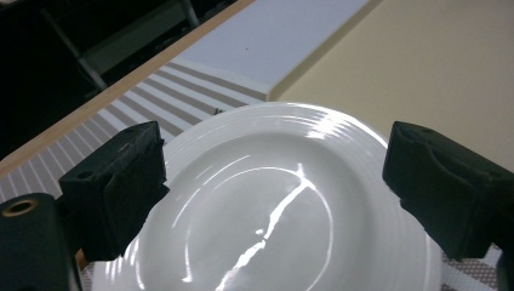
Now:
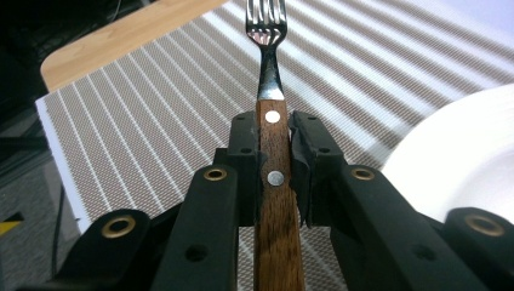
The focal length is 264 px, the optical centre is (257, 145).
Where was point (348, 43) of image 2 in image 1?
[177, 110]
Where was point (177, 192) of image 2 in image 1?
hidden
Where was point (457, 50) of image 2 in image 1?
[234, 100]
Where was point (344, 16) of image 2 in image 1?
[180, 94]
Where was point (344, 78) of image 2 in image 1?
[168, 132]
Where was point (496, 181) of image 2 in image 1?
[202, 168]
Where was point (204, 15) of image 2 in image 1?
[99, 112]
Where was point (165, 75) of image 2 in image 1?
[67, 156]
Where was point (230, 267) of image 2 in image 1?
on the gripper
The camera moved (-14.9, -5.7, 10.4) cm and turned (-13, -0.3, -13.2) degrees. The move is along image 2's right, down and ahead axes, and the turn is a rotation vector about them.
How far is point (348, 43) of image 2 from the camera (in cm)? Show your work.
Match in image 1: (177, 110)
Lens distortion: small
With the camera's turn undone = (177, 110) rotated by (13, 0.3, 13.2) degrees = (191, 28)
Disparity in x = 191 - 348 = -157 px
Pixels from centre = 191 - 257 = -66 px
Depth = (focal length * move right - pixels from centre * move ahead) / disparity = (264 * (-14.9) - (-66) * 10.4) / (-157) = (-3933.6 - (-686.4)) / (-157) = -3247.2 / (-157) = 20.7 cm
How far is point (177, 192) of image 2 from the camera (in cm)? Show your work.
Match in image 1: hidden, so can't triangulate
Estimated depth ≈ 15.4 cm
